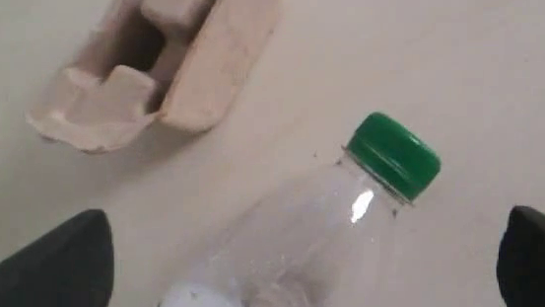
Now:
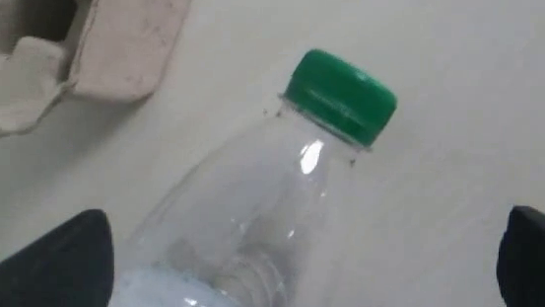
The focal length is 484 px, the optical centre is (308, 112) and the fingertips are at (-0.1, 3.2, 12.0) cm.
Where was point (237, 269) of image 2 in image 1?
[273, 296]
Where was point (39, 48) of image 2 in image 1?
[133, 77]
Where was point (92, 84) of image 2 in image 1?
[176, 115]
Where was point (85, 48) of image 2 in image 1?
[179, 84]
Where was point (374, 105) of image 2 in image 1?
[422, 166]
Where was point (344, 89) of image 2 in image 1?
[398, 149]
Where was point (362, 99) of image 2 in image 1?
[412, 159]
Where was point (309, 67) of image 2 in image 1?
[371, 127]
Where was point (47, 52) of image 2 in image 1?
[139, 82]
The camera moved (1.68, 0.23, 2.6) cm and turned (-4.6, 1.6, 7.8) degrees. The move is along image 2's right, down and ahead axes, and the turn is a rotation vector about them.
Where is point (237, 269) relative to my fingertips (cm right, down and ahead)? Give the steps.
In image 1: (273, 296)
Lens distortion: small
With the camera's turn undone = (273, 296) rotated by (4.6, -1.6, -7.8) degrees = (283, 257)
Parallax in x = 283 - 237 = 46 px
Pixels from centre = 283 - 308 = -25 px
Depth = (focal length · move right - pixels from centre · move ahead) / parallax = (484 · 1.68 - (-25) · 2.6) / 46 = (813.12 - (-65)) / 46 = 878.12 / 46 = 19.1 cm
Right of the camera = (x - centre x) · depth / focal length = (237 - 308) · 19.1 / 484 = -2.8 cm
Down from the camera = (y - centre y) · depth / focal length = (269 - 112) · 19.1 / 484 = 6.2 cm
Offset = (right, down, depth) - fingertips = (-2.8, 6.2, 19.1) - (-0.1, 3.2, 12.0) = (-2.7, 3.0, 7.1) cm
Between the fingers? no
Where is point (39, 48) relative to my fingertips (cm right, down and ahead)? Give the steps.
In image 1: (133, 77)
Lens distortion: small
With the camera's turn undone = (133, 77) rotated by (4.6, -1.6, -7.8) degrees = (110, 63)
Parallax in x = 110 - 39 = 71 px
Pixels from centre = 110 - 308 = -198 px
Depth = (focal length · move right - pixels from centre · move ahead) / parallax = (484 · 1.68 - (-198) · 2.6) / 71 = (813.12 - (-514.8)) / 71 = 1327.92 / 71 = 18.7 cm
Right of the camera ≈ -10.2 cm
Down from the camera ≈ -2.4 cm
Offset = (right, down, depth) - fingertips = (-10.2, -2.4, 18.7) - (-0.1, 3.2, 12.0) = (-10.1, -5.6, 6.7) cm
Between the fingers? no
